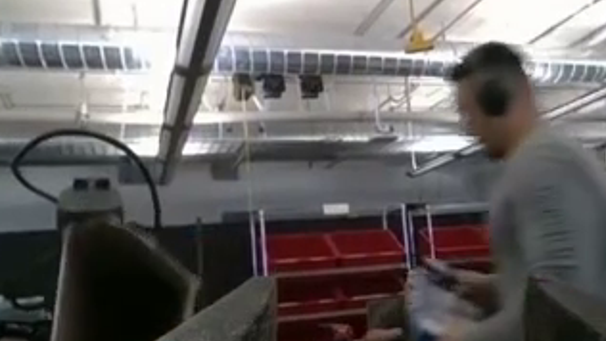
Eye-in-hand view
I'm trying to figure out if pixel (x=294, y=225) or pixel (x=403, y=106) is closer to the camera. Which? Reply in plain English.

When pixel (x=294, y=225) and pixel (x=403, y=106) are compared by distance to the camera, the closer is pixel (x=294, y=225).

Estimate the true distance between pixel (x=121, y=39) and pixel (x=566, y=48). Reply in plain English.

Pixel (x=121, y=39) and pixel (x=566, y=48) are 3.06 m apart.

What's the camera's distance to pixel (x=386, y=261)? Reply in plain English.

The distance from the camera to pixel (x=386, y=261) is 4.20 m.

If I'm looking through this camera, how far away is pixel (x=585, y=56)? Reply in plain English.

In this image, the depth of pixel (x=585, y=56) is roughly 4.38 m.

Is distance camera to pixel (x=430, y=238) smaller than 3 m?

No.

